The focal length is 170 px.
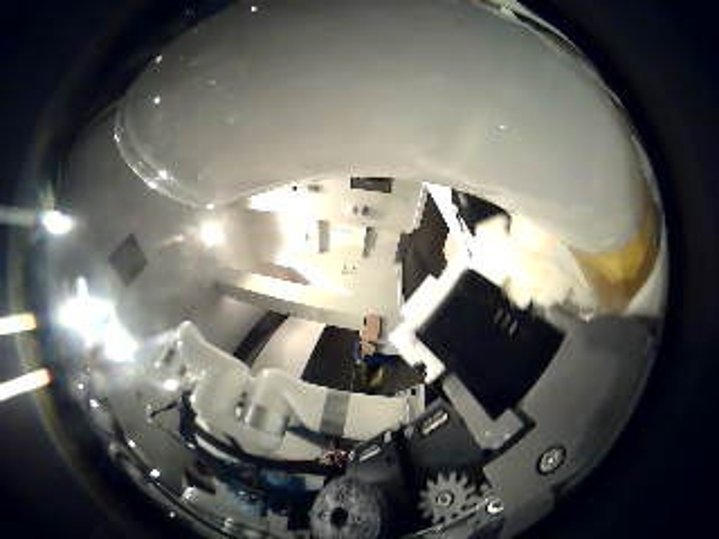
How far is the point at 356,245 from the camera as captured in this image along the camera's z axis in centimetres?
383.1

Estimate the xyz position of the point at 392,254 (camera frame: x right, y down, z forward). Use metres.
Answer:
(0.799, -0.260, 3.804)

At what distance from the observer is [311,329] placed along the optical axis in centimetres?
423.0

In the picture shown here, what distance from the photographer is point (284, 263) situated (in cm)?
408.8

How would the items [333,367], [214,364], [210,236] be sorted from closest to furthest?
[214,364] < [210,236] < [333,367]

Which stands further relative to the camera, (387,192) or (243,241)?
(243,241)

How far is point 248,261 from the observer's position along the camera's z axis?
12.470 ft

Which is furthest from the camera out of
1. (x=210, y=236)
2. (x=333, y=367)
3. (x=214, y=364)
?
(x=333, y=367)

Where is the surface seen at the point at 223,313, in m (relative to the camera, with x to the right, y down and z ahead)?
(-2.992, 1.057, 3.124)

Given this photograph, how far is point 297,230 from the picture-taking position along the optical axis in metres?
3.568

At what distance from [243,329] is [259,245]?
2.202 metres

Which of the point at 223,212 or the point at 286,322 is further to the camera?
the point at 286,322

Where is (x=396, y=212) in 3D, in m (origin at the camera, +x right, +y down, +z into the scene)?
(0.722, -0.985, 2.967)

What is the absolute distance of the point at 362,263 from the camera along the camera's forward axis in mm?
3935

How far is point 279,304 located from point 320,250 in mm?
1559

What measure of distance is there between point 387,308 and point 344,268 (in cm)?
146.2

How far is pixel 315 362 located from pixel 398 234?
3461 millimetres

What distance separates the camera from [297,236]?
3.663 metres

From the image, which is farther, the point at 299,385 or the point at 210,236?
the point at 210,236

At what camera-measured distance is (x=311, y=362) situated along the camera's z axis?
3561 millimetres

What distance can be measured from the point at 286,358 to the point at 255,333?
1.213 meters

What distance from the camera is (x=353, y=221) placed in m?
3.172

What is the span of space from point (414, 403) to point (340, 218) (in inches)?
125.13
